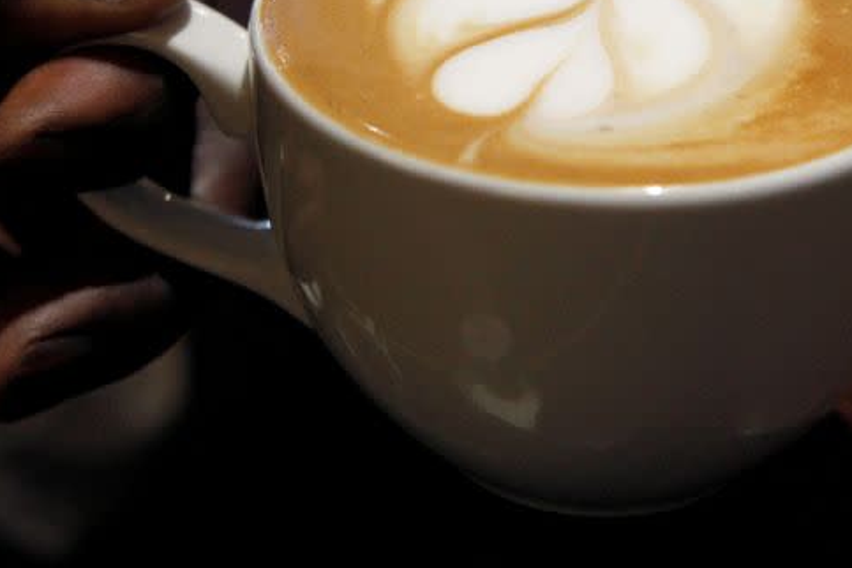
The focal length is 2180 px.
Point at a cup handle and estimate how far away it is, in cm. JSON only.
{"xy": [182, 214], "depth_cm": 33.6}
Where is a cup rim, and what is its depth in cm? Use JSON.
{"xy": [630, 193], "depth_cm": 26.9}
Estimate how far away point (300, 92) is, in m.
0.293
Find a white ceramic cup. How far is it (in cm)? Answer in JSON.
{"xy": [565, 272], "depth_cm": 27.3}
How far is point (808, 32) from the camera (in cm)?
31.2
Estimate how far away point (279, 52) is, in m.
0.305
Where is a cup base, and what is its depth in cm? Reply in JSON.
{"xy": [593, 508], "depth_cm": 31.3}
